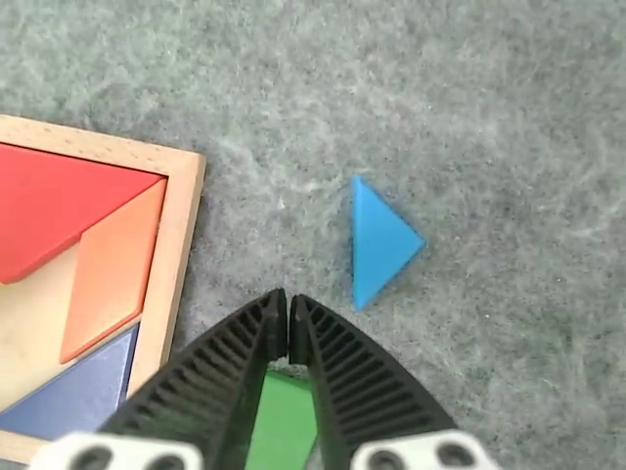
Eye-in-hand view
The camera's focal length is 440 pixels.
how far away is pixel (352, 308) from the camera in this shot
Measure in mm. Format: JSON

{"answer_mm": 163}

Where along the depth axis is the light blue triangle located at (377, 240), counting from the camera? Measure in mm. Format: JSON

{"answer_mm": 154}

depth of pixel (186, 96)
Measure in mm. Format: JSON

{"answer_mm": 163}

